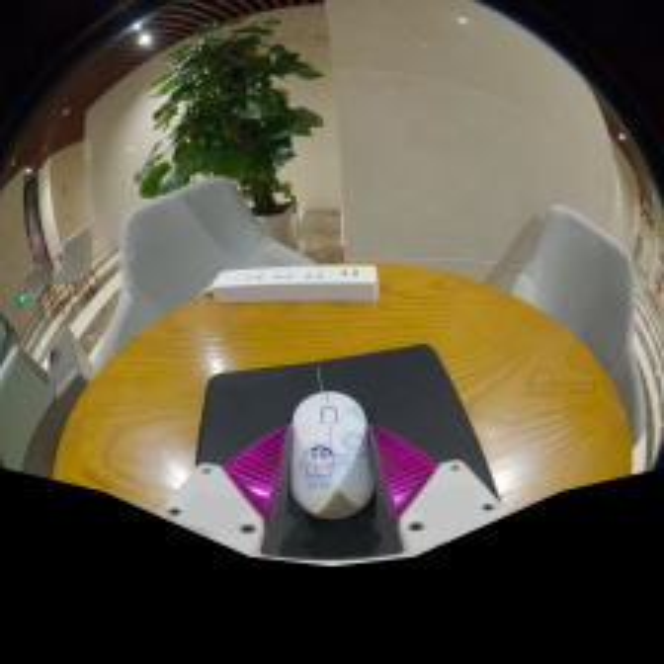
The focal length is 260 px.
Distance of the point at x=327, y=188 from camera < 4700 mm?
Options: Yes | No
Yes
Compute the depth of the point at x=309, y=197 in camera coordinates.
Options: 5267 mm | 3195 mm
3195 mm
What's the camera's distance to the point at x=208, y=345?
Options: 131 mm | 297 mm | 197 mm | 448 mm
297 mm
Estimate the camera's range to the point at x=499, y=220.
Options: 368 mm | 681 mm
681 mm
